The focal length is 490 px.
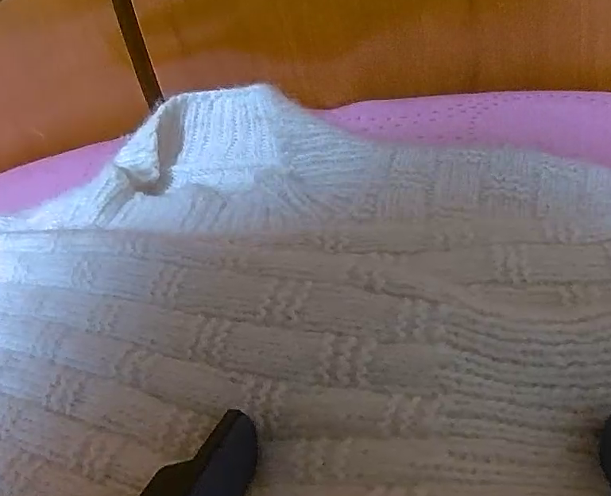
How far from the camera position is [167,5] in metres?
0.309

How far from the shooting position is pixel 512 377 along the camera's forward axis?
0.355 ft

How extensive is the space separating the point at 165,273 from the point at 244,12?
222 mm

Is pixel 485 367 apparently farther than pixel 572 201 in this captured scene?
No

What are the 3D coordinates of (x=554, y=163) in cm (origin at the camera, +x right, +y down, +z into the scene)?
(10.0, -3.7, 18.2)

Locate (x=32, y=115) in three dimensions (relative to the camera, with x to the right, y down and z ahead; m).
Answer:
(-0.250, -0.120, 0.382)

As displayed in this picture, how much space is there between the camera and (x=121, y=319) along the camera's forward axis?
14.9cm

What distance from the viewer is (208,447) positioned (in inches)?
3.72

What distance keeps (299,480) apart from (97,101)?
1.186ft

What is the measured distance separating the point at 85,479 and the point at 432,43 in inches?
12.16

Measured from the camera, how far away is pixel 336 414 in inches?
4.46

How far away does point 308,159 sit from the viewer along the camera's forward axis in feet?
0.715

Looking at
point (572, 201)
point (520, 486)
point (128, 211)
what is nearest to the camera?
point (520, 486)

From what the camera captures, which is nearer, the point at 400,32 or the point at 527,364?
the point at 527,364

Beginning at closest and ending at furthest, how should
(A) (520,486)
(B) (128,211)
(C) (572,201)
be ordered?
(A) (520,486) < (C) (572,201) < (B) (128,211)

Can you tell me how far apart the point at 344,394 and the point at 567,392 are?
5.5 centimetres

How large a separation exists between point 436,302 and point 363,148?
0.104 metres

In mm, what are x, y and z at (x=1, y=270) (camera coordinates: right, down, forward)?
(-138, 6, 190)

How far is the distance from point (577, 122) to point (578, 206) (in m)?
0.132

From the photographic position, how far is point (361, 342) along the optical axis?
125 millimetres

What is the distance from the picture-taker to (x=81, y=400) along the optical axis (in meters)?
0.128

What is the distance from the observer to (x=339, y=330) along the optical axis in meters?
0.129

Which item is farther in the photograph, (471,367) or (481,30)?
(481,30)
